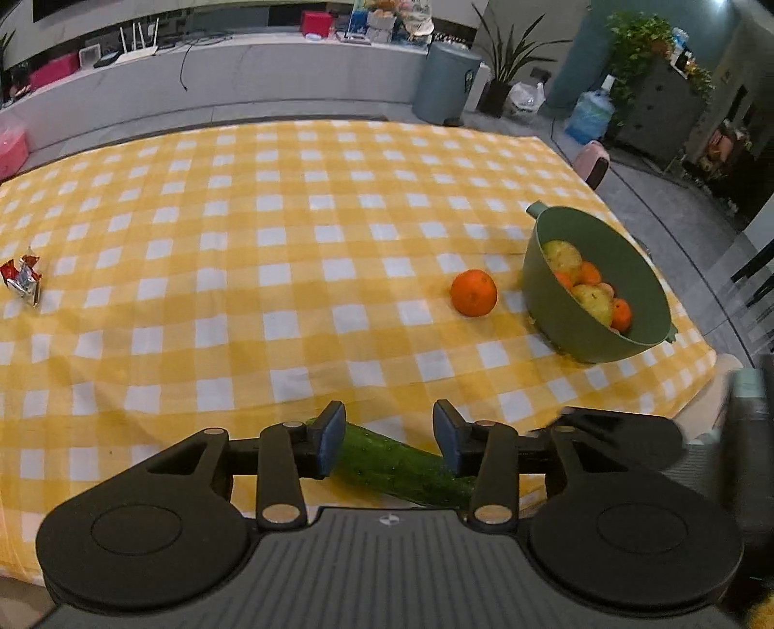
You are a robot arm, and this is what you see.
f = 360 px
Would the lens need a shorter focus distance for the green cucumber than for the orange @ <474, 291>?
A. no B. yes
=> B.
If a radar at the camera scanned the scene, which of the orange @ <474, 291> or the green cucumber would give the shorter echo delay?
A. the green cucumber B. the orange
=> A.
